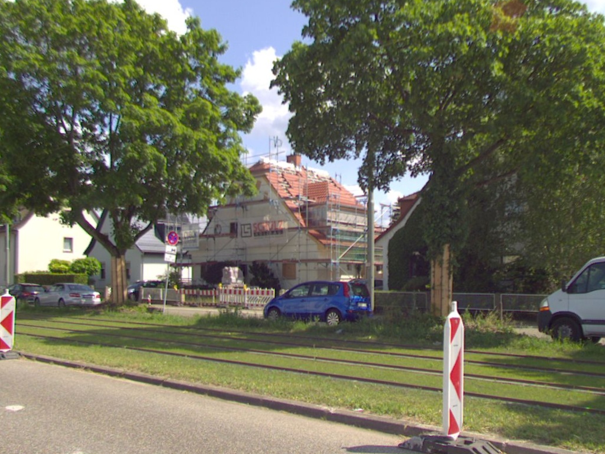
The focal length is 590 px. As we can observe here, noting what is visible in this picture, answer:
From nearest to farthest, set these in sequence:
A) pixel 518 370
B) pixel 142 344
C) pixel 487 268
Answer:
pixel 518 370 → pixel 142 344 → pixel 487 268

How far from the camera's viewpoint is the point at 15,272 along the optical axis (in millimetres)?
60288

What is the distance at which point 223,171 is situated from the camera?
84.5 ft

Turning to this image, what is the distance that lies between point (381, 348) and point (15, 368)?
754 cm

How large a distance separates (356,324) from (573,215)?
10611 mm

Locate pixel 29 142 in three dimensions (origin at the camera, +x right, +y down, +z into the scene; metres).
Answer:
(-11.99, -3.57, 26.20)

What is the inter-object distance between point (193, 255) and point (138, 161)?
65.3ft

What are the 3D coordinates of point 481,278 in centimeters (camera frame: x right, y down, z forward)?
(765, 216, 2522)

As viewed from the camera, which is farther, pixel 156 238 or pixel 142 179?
pixel 156 238

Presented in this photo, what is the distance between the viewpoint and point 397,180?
71.7 feet

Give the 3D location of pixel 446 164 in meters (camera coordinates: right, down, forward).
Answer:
(3.98, -1.66, 16.44)

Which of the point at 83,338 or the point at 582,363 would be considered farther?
the point at 83,338

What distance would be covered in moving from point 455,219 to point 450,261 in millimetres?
1140

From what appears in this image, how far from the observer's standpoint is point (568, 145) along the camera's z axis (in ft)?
45.4

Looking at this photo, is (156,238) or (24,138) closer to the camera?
(24,138)

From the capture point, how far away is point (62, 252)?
63928 millimetres

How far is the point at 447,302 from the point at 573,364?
569 cm

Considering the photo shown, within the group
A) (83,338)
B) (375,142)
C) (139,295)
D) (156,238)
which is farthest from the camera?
(156,238)

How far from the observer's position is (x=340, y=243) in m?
38.8

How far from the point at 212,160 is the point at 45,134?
23.4 feet

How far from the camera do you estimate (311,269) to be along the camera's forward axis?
3746 cm

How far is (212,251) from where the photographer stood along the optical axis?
44.0 metres

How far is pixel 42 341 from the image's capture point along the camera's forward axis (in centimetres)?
1477
